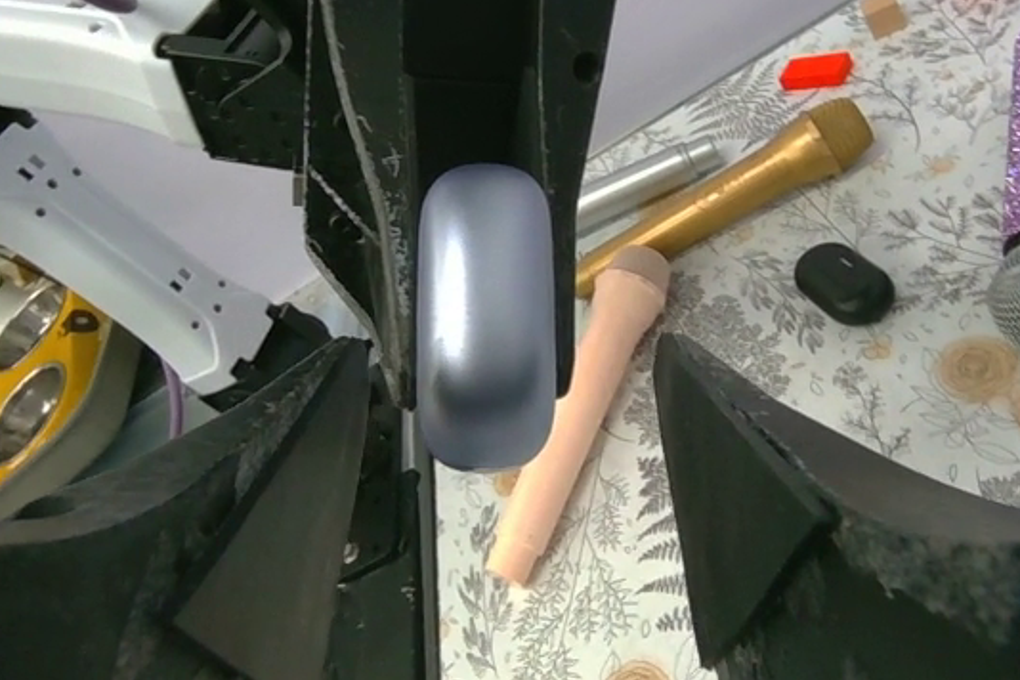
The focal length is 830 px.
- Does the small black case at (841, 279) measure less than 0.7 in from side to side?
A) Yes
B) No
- B
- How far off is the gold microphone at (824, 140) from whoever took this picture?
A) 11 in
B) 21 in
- B
